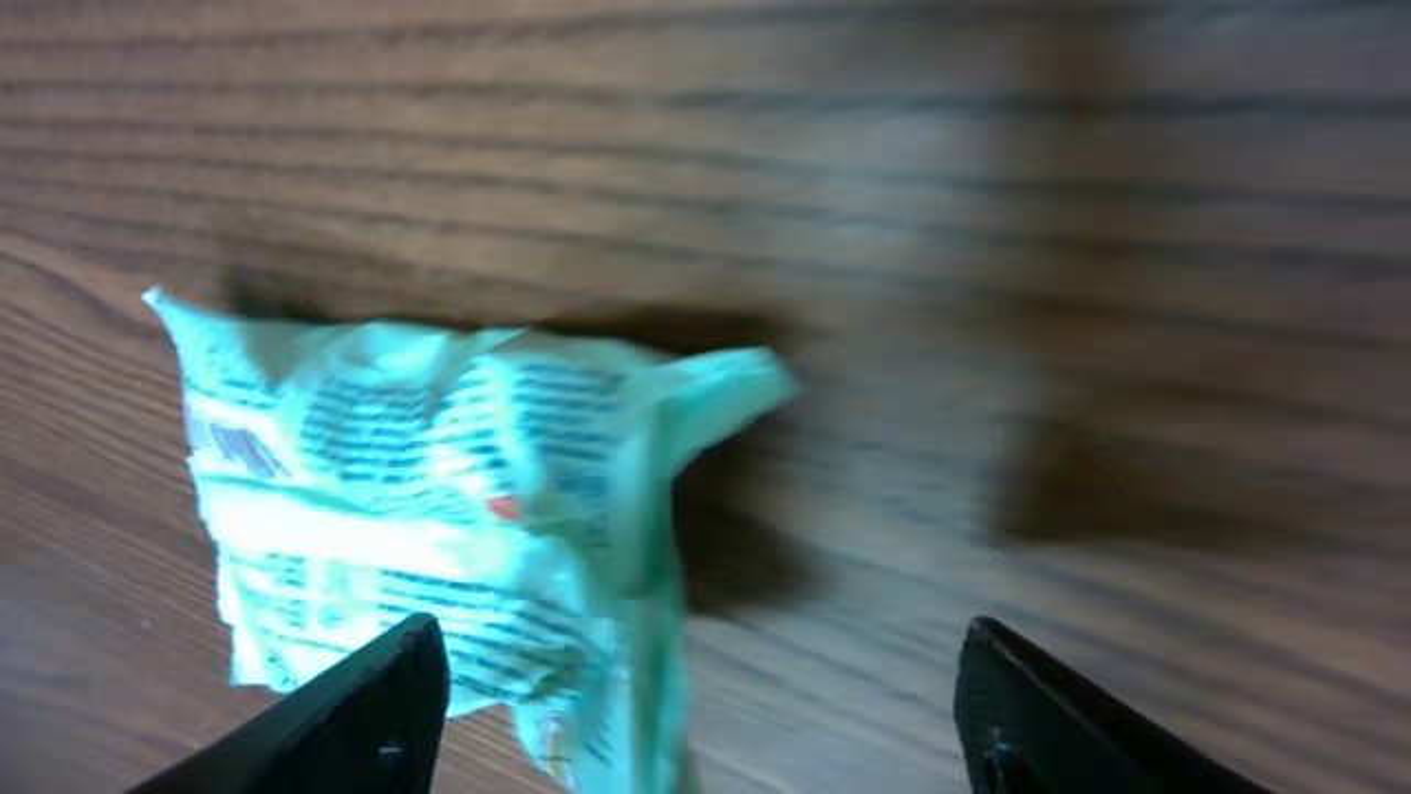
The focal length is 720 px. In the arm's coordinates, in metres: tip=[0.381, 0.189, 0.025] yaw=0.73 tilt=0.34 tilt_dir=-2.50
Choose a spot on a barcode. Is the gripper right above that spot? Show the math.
Barcode: at (217, 437)
Spot straight below the gripper: (761, 530)
Error right in the image ≈ -0.096 m
Error up in the image ≈ 0.012 m
Image right, in the arm's axes = (cos(yaw), sin(yaw)) = (cos(0.73), sin(0.73)) = (0.745, 0.667)
Image up, in the arm's axes = (-sin(yaw), cos(yaw)) = (-0.667, 0.745)
Move = error right × image right + error up × image up = -0.096 × (0.745, 0.667) + 0.012 × (-0.667, 0.745) = (-0.080, -0.055) m
Target = tip + move = (0.381, 0.189) + (-0.080, -0.055) = (0.301, 0.134) m
Distance to move = √((-0.080)² + (-0.055)²) = 0.097 m
Lined up (within 0.02 m)? 0.097 ≥ 0.02, so no
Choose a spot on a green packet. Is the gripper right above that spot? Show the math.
Green packet: at (433, 464)
Spot straight below the gripper: (761, 530)
Error right in the image ≈ -0.047 m
Error up in the image ≈ 0.015 m
Image right, in the arm's axes = (cos(yaw), sin(yaw)) = (cos(0.73), sin(0.73)) = (0.745, 0.667)
Image up, in the arm's axes = (-sin(yaw), cos(yaw)) = (-0.667, 0.745)
Move = error right × image right + error up × image up = -0.047 × (0.745, 0.667) + 0.015 × (-0.667, 0.745) = (-0.045, -0.020) m
Target = tip + move = (0.381, 0.189) + (-0.045, -0.020) = (0.336, 0.169) m
Distance to move = √((-0.045)² + (-0.020)²) = 0.049 m
Lined up (within 0.02 m)? 0.049 ≥ 0.02, so no
